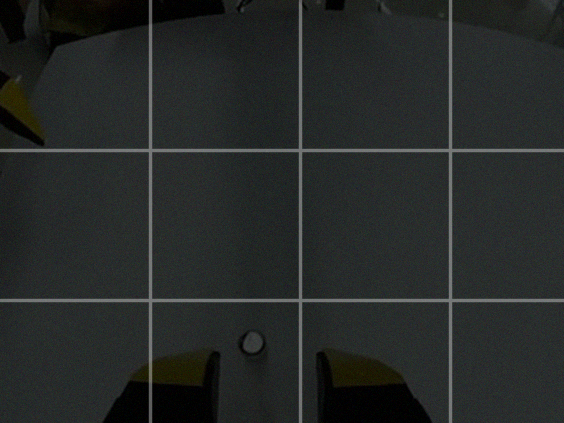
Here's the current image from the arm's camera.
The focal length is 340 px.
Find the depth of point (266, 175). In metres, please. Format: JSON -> {"answer_m": 0.29}
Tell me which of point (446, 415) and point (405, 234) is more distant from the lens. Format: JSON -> {"answer": "point (405, 234)"}
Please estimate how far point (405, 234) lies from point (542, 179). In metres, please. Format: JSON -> {"answer_m": 0.21}
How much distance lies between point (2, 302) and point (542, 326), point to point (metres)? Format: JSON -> {"answer_m": 0.48}
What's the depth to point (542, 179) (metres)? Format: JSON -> {"answer_m": 0.31}
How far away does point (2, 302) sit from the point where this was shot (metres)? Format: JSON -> {"answer_m": 0.22}
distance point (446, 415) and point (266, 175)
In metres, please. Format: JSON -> {"answer_m": 0.25}
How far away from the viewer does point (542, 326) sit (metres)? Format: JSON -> {"answer_m": 0.23}
